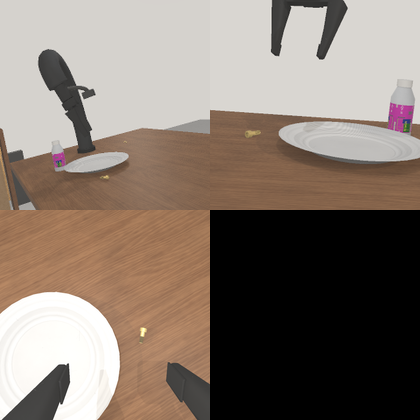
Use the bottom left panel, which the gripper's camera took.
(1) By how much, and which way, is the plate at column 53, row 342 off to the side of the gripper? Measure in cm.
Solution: left by 10.3 cm
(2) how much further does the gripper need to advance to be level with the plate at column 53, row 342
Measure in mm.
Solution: 142 mm
